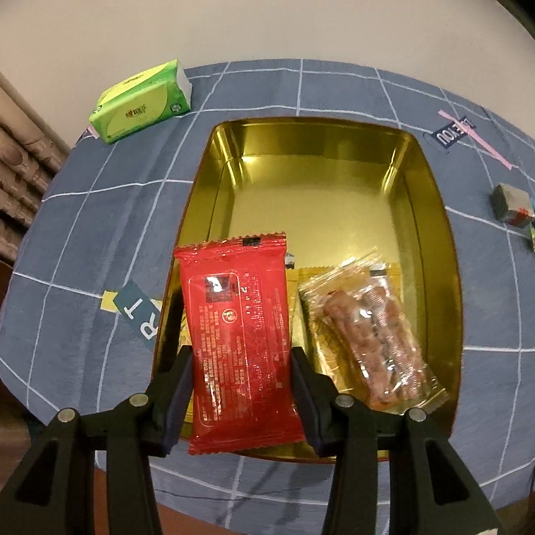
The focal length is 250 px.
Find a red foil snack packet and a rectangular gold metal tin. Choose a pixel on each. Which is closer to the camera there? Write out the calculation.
Red foil snack packet: pixel (235, 389), depth ≈ 10.5 cm
Rectangular gold metal tin: pixel (347, 188), depth ≈ 19.5 cm
Comparison: 10.5 < 19.5
Answer: red foil snack packet
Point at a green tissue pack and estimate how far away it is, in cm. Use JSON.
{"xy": [157, 93], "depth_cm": 23.8}
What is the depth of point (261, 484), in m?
0.136
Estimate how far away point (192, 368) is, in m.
0.104
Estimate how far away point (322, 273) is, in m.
0.154
